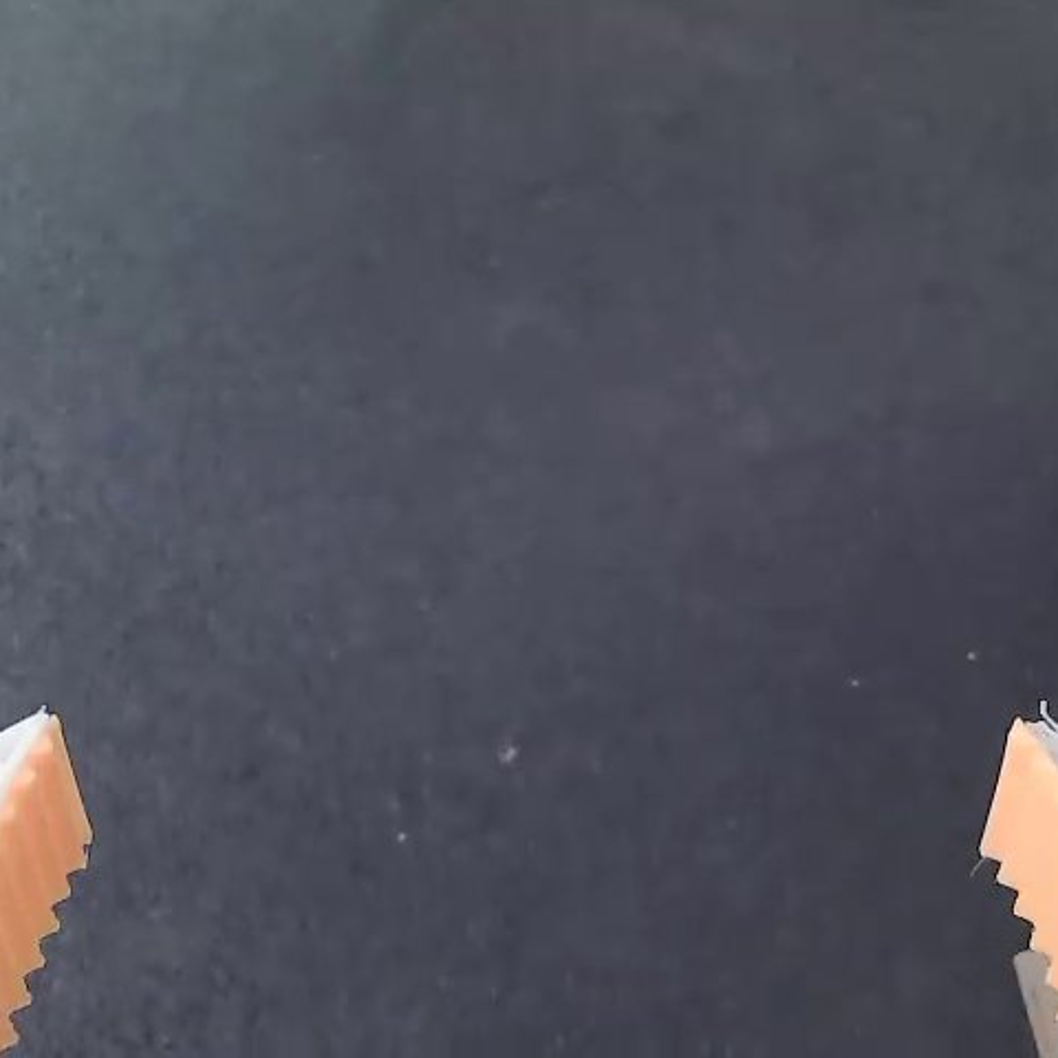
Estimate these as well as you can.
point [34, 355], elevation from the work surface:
0 centimeters.
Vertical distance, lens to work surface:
31 centimeters.
